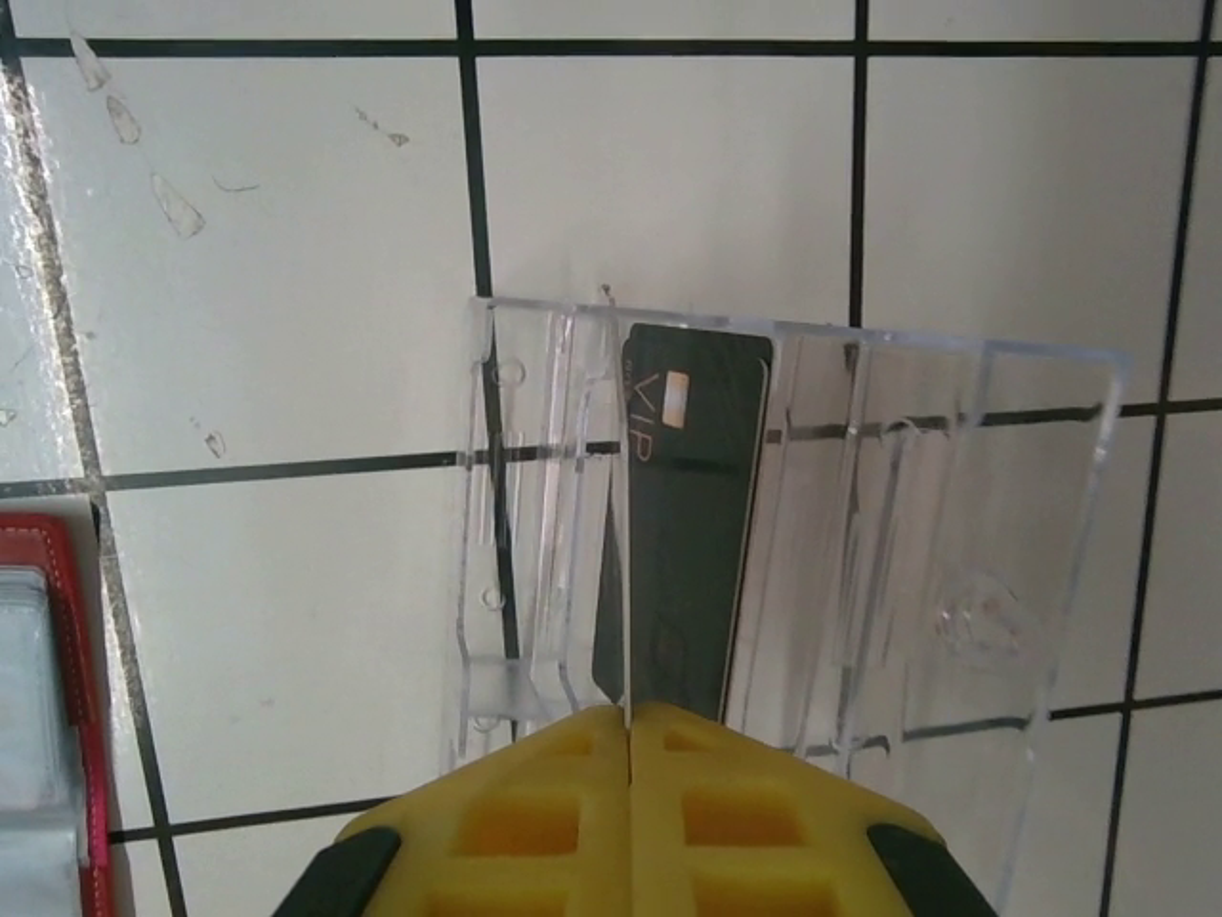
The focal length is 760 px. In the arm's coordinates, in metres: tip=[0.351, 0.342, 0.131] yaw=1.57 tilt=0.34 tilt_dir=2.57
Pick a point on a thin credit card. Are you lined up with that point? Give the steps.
Thin credit card: pixel (715, 371)
Where the gripper would land: (541, 520)
Gap right in the image ~ 0.020 m
Gap up in the image ~ 0.044 m
Image right, in the arm's axes = (cos(yaw), sin(yaw)) = (cos(1.57), sin(1.57)) = (0.001, 1.000)
Image up, in the arm's axes = (-sin(yaw), cos(yaw)) = (-1.000, 0.001)
Move = gap right * image right + gap up * image up = 0.020 * (0.001, 1.000) + 0.044 * (-1.000, 0.001) = (-0.044, 0.020) m
New position = tip + move = (0.351, 0.342) + (-0.044, 0.020) = (0.307, 0.362) m
Length of the move = sqrt((-0.044)**2 + 0.020**2) = 0.048 m
Lined up (within 0.02 m)? 0.048 >= 0.02, so no
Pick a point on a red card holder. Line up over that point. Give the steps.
Red card holder: pixel (31, 539)
Where the gripper would land: (541, 520)
Gap right in the image ~ -0.127 m
Gap up in the image ~ 0.003 m
Image right, in the arm's axes = (cos(yaw), sin(yaw)) = (cos(1.57), sin(1.57)) = (0.001, 1.000)
Image up, in the arm's axes = (-sin(yaw), cos(yaw)) = (-1.000, 0.001)
Move = gap right * image right + gap up * image up = -0.127 * (0.001, 1.000) + 0.003 * (-1.000, 0.001) = (-0.003, -0.127) m
New position = tip + move = (0.351, 0.342) + (-0.003, -0.127) = (0.348, 0.215) m
Length of the move = sqrt((-0.003)**2 + (-0.127)**2) = 0.127 m
Lined up before the move (within 0.02 m)? 0.127 >= 0.02, so no
